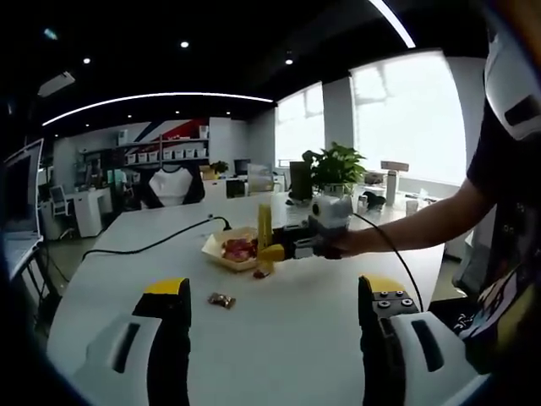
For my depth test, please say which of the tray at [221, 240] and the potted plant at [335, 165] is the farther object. The potted plant
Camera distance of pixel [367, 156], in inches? Roughly 91.4 inches
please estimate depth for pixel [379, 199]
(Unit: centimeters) Roughly 81.5 centimeters
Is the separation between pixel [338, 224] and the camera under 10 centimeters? No
